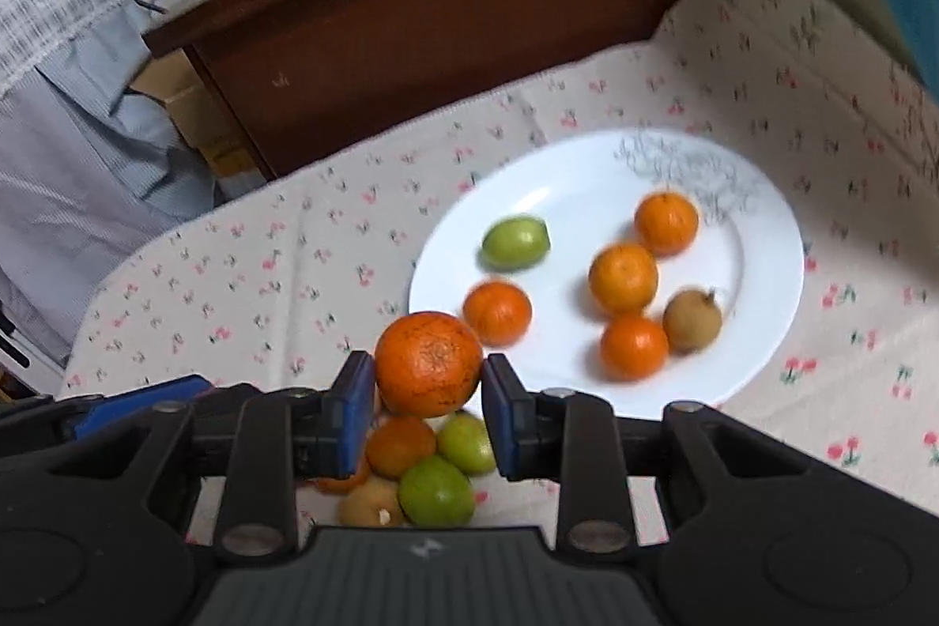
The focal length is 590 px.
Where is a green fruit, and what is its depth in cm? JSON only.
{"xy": [513, 241], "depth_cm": 30.5}
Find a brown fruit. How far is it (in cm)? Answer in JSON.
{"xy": [691, 320], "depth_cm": 22.7}
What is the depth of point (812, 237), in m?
0.257
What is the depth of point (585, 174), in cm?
34.6
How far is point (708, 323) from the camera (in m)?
0.224
